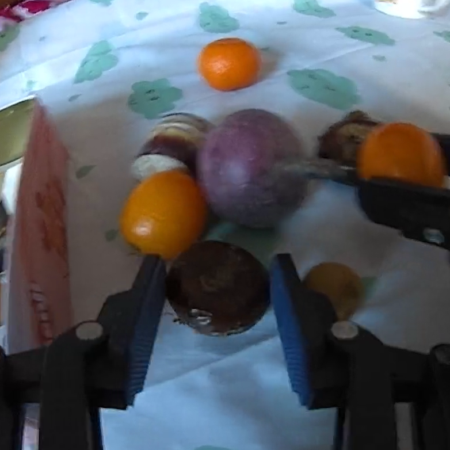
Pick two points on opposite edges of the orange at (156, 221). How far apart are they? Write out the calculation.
Actual size ≈ 3.8 cm
Endpoints: (132, 245), (197, 184)
Size in pixels = √((197 - 132)² + (245 - 184)²) = 89 px
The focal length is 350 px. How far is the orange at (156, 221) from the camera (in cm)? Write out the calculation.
Depth = focal length · actual size / size in pixels = 350 · 3.8 / 89 = 14.9 cm
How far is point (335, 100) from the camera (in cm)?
23.3
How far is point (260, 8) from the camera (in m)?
0.393
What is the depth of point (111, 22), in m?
0.367
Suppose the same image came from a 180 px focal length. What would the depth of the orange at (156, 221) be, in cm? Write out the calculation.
Depth = focal length · actual size / size in pixels = 180 · 3.8 / 89 = 7.7 cm
